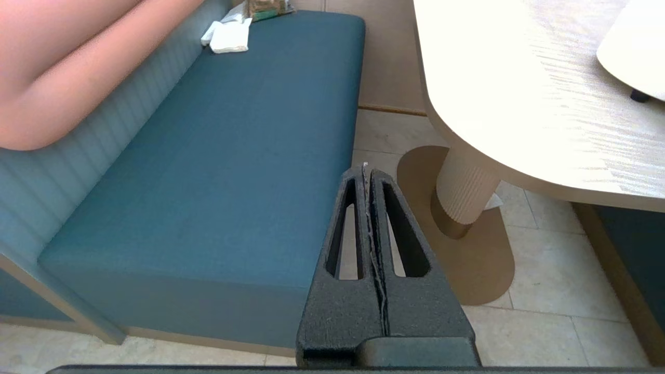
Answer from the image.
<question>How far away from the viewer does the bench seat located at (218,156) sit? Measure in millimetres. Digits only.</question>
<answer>667</answer>
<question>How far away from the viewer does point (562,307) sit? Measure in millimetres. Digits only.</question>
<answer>949</answer>
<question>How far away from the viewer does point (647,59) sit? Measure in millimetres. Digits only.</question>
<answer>427</answer>
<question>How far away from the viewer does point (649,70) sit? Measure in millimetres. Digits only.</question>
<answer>425</answer>
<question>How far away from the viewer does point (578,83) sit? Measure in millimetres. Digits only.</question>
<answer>483</answer>
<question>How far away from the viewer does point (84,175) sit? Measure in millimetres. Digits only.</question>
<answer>621</answer>
